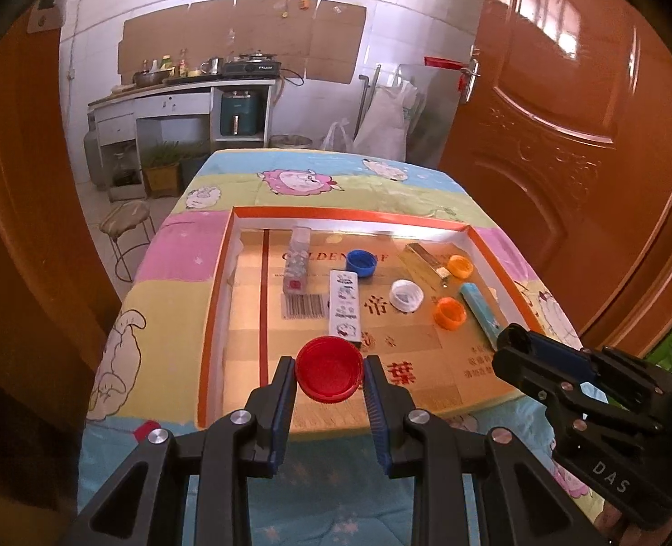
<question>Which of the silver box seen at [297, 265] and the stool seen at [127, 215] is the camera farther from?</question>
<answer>stool</answer>
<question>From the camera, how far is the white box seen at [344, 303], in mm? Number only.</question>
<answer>225</answer>
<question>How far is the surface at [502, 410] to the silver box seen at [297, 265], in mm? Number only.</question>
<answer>219</answer>
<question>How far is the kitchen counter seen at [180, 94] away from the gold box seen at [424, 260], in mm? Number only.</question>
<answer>1583</answer>
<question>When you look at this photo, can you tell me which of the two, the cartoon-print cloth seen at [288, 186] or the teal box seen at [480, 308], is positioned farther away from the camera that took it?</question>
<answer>cartoon-print cloth</answer>
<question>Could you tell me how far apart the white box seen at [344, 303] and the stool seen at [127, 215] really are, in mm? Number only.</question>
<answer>1154</answer>
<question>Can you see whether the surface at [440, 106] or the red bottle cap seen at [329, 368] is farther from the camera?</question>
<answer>surface at [440, 106]</answer>
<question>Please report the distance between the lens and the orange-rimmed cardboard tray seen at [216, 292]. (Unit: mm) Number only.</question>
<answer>197</answer>
